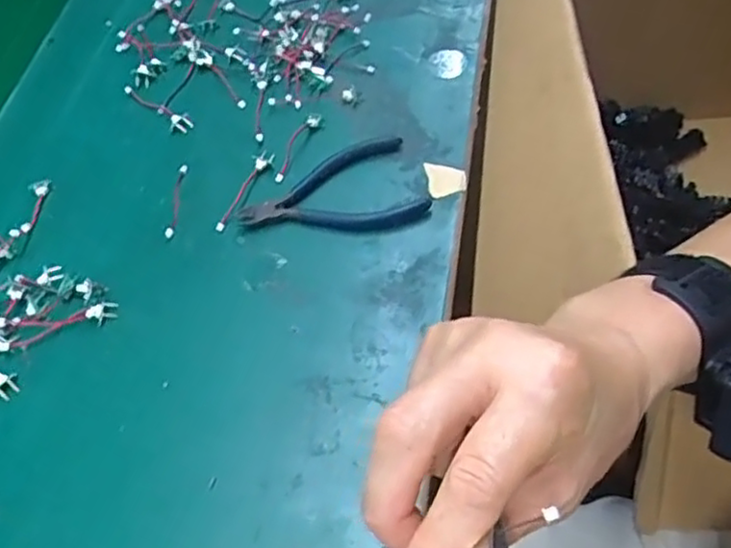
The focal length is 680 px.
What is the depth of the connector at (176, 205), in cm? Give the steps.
Edges: (184, 164), (168, 240)
Actual size parallel to the image plane ≈ 5.0 cm
Size in the image = √((184 − 168)² + (240 − 164)²) = 78 px
Depth = focal length × actual size ÷ size in the image = 680 × 5.0 ÷ 78 = 43.6 cm
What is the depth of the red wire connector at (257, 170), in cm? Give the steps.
Edges: (272, 154), (215, 230)
Actual size parallel to the image plane ≈ 6.2 cm
Size in the image = √((272 − 215)² + (230 − 154)²) = 95 px
Depth = focal length × actual size ÷ size in the image = 680 × 6.2 ÷ 95 = 44.4 cm
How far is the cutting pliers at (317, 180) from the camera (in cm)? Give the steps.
Edges: (239, 220), (431, 199)
Actual size parallel to the image plane ≈ 12.0 cm
Size in the image = √((431 − 239)² + (220 − 199)²) = 193 px
Depth = focal length × actual size ÷ size in the image = 680 × 12.0 ÷ 193 = 42.3 cm
